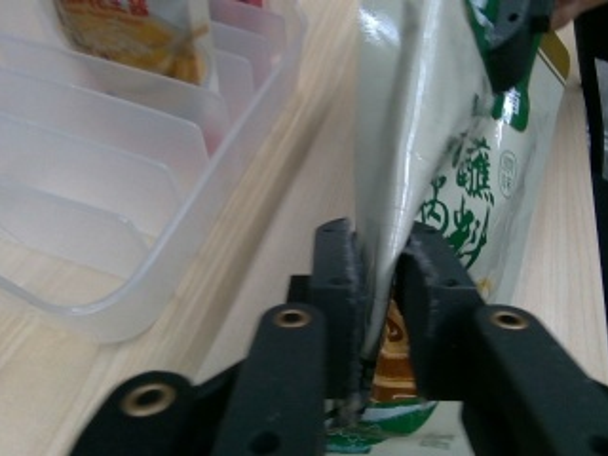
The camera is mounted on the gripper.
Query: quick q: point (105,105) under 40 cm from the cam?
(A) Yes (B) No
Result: A
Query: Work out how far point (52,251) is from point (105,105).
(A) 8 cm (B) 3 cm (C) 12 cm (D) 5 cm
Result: A
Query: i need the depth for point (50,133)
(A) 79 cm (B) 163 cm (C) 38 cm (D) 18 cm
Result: D
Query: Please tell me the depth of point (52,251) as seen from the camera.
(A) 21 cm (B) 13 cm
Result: A
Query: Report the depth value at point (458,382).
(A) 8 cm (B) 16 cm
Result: A
